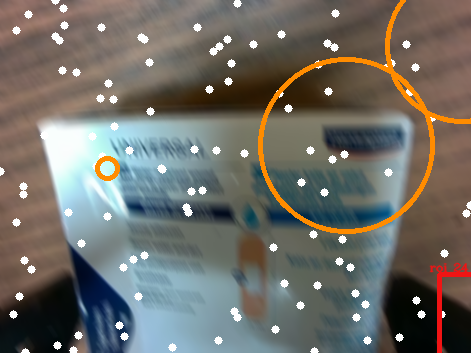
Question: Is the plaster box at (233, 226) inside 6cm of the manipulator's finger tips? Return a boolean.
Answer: true

